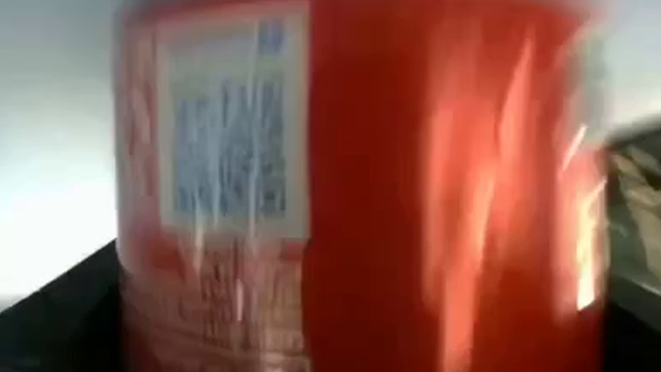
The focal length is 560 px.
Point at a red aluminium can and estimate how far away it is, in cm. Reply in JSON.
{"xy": [362, 181], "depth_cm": 5.7}
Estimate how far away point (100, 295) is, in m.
0.074
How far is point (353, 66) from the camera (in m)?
0.056
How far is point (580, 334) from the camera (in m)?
0.067
